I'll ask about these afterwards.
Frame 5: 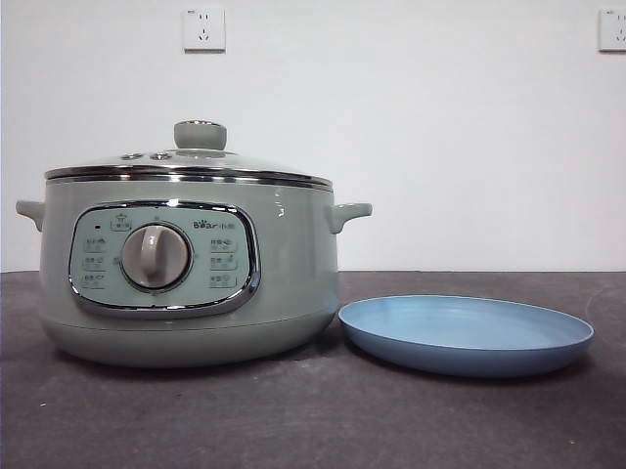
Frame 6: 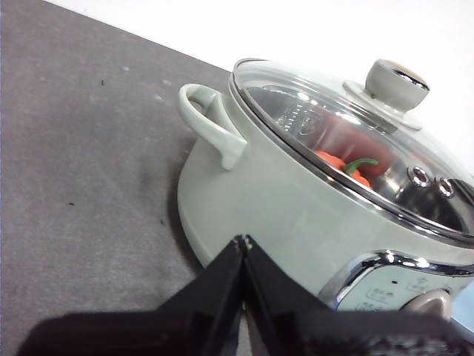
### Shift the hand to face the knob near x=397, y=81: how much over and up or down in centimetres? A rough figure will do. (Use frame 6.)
11 cm to the right / 5 cm up.

